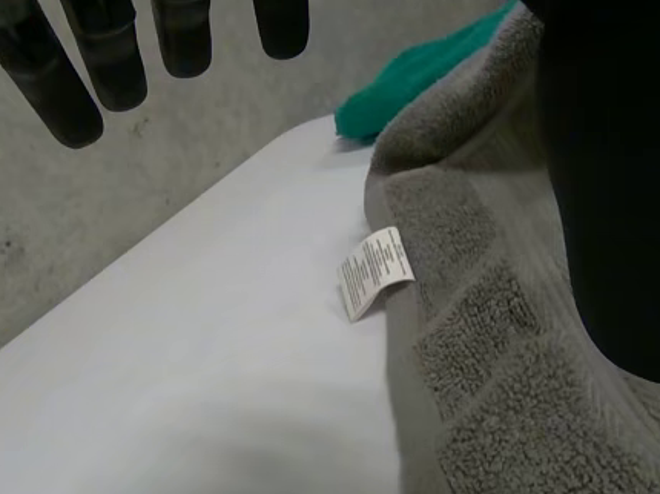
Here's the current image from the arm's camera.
Point x=241, y=160 is how far from the camera, in millimetres? Just the number.
800

How far does point x=29, y=128 sit from point x=215, y=98, in millimetres? Just the number.
241

What distance separates point x=215, y=98 from the camera, in millimetres? Just the number.
766

how much further back is point x=336, y=89 compared to point x=246, y=32
Give it in millimetres. Just the number.
149

Looking at this photo, what's the depth of point x=161, y=301, in millimetres? Just the number.
479

Estimate the camera's range to point x=59, y=324. Give it in millimetres. Just the number.
549

What's the z-distance of point x=29, y=128 from the camera, in millimetres? Just the number.
594

I need the actual distance from point x=59, y=324 to point x=161, y=301, not the on-screen one. Give it in millimetres. Just the number.
140

